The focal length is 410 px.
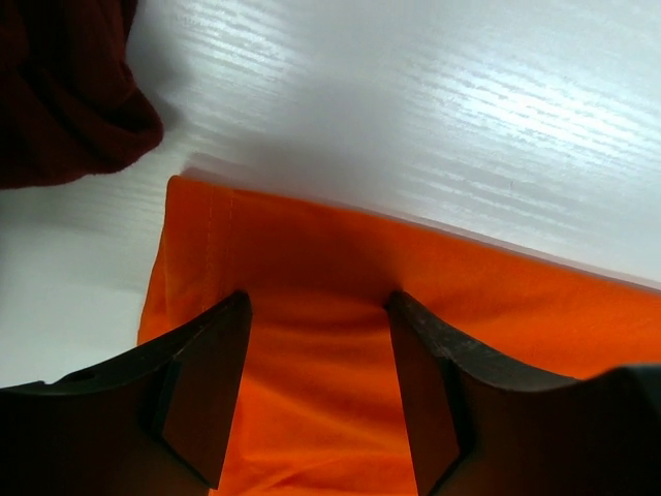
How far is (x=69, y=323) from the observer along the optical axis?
0.156m

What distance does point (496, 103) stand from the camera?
119 millimetres

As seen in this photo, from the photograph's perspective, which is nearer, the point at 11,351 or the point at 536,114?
the point at 536,114

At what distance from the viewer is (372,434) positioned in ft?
0.557

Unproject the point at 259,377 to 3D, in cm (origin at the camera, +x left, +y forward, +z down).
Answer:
(2.9, 15.9, 4.9)

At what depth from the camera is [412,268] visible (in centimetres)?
14.4

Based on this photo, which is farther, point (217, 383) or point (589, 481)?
point (217, 383)

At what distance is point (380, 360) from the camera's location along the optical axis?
16.0 centimetres

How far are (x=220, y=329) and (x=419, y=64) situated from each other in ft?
0.306

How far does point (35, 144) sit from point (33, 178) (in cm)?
1.7

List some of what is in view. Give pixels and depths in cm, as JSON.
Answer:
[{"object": "dark red cloth", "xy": [63, 93], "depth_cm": 8.6}]

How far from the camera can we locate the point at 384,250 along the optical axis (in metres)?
0.141

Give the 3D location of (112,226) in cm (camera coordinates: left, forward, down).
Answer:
(7.6, 13.7, -0.9)

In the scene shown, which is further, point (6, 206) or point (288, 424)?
point (288, 424)

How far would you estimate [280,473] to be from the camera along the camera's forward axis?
18.8 centimetres

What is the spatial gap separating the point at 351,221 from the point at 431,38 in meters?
0.059

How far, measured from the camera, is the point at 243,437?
0.175 meters

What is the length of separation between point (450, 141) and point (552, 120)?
0.031 m
